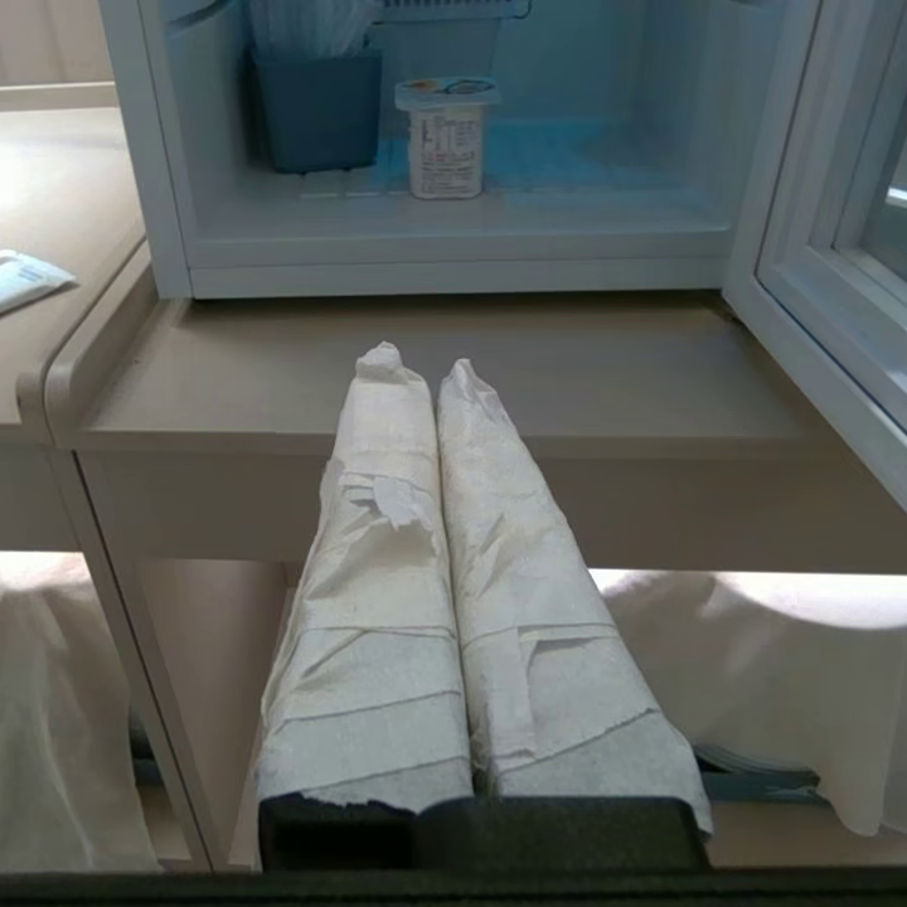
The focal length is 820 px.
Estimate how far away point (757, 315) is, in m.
0.436
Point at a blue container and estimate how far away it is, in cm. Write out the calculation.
Position in the image: (314, 92)
Endpoints: (260, 114), (379, 109)
Span in pixels = sqrt((379 - 260)**2 + (114 - 109)**2) = 119 px
Physical span ~ 8.1 cm
Distance from the camera = focal length * physical span / span in pixels = 820 * 8.1 / 119 = 55.8 cm
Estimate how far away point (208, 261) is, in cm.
50.9
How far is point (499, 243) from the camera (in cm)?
49.3
